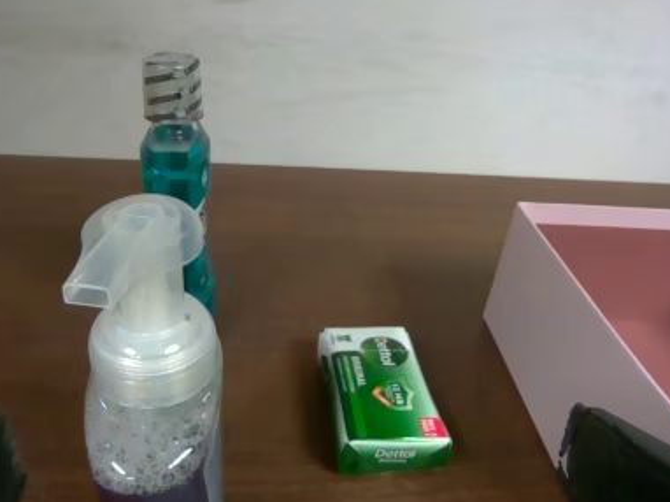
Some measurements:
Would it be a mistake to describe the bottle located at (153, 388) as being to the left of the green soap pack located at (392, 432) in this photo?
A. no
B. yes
A. no
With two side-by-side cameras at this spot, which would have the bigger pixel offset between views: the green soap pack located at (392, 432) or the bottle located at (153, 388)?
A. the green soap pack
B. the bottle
B. the bottle
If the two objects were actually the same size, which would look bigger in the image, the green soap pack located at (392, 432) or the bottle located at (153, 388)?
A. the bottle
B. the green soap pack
A. the bottle
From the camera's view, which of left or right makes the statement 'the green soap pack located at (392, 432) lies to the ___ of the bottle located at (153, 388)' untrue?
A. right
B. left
B. left
